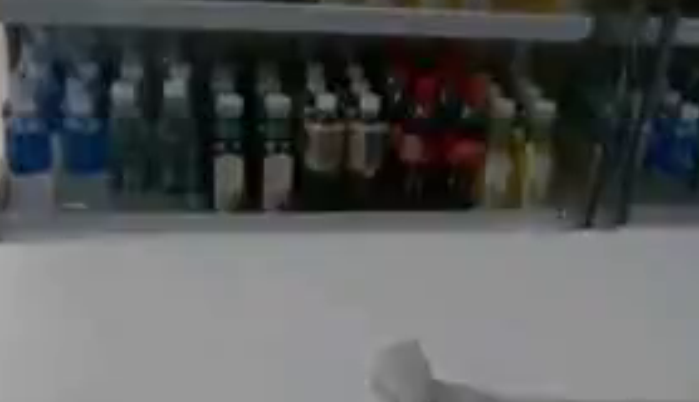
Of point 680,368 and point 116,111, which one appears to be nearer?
point 680,368

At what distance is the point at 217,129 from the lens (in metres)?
1.243

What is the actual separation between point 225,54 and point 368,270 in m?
0.982

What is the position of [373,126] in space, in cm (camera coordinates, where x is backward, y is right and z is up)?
(-127.2, 3.7, 11.2)

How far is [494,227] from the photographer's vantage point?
1.345m

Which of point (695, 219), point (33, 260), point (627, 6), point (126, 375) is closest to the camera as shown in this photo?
point (126, 375)

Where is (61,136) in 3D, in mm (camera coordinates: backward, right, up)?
(-1203, -413, 91)

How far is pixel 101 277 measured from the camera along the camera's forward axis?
445mm

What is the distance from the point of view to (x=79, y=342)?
39.5cm

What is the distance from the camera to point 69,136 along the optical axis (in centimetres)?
120.3

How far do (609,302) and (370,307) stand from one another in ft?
0.447

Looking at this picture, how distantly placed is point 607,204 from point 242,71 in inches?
25.05

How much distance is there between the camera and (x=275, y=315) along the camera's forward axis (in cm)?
42.8

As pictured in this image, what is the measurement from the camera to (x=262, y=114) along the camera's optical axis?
1264mm

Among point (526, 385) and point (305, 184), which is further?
point (305, 184)

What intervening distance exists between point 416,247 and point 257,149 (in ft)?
2.690

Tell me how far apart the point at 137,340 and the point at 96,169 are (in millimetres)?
890

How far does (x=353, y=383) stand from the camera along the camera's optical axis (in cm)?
38.6

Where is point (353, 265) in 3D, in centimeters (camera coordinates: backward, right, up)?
(-47.5, 0.2, -3.7)

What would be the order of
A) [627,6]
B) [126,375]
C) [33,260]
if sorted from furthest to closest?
[627,6] → [33,260] → [126,375]

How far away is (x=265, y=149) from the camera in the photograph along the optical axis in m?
1.280

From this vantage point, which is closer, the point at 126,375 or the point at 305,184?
the point at 126,375
